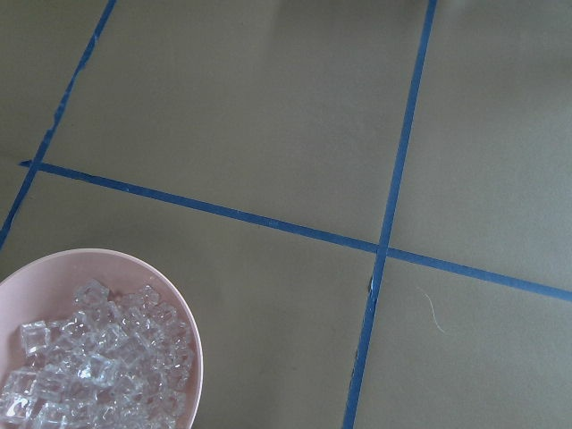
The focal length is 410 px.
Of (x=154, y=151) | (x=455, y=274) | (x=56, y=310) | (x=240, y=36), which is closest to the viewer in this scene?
(x=56, y=310)

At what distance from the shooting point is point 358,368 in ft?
1.345

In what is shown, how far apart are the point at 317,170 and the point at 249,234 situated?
0.106m

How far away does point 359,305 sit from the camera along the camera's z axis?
42.7 cm

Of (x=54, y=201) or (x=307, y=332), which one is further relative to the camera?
(x=54, y=201)

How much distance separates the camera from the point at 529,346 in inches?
16.35

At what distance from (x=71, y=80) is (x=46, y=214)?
0.554 ft

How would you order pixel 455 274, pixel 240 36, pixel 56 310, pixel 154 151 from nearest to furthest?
1. pixel 56 310
2. pixel 455 274
3. pixel 154 151
4. pixel 240 36

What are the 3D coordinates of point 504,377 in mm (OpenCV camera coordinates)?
(215, 163, 407)

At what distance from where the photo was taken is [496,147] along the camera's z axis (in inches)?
18.74

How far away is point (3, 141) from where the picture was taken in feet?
1.575

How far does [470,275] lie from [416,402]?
0.140 m

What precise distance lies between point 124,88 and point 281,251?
275 millimetres

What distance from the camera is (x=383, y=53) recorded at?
20.15 inches

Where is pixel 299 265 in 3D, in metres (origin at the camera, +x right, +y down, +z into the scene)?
(0.013, 0.056, 0.438)

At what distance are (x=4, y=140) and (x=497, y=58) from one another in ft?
1.965

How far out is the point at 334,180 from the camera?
1.526 ft

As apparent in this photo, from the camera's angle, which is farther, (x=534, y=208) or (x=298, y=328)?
(x=534, y=208)

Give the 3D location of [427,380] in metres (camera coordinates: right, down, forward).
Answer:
(0.138, 0.165, 0.407)

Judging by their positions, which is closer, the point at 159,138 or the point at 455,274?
the point at 455,274

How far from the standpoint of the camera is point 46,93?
49.7 cm

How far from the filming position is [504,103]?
0.492 m

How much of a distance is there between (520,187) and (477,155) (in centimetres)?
5.8
